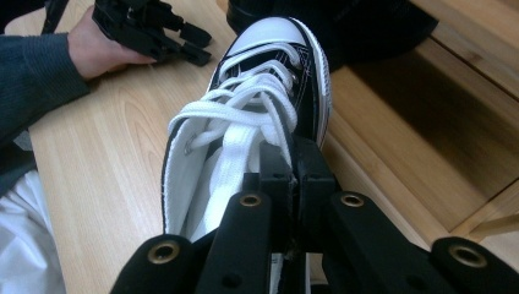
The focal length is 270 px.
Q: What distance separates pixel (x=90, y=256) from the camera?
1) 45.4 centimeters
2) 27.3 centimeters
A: 2) 27.3 centimeters
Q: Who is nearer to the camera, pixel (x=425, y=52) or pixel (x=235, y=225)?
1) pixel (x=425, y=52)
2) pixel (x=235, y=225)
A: 2) pixel (x=235, y=225)
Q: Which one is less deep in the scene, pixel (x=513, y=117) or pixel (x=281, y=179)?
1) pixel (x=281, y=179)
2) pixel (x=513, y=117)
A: 1) pixel (x=281, y=179)
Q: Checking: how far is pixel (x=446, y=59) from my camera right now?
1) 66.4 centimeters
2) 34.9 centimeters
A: 2) 34.9 centimeters
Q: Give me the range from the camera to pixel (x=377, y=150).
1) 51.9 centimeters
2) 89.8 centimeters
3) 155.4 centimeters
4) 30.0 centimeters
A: 4) 30.0 centimeters
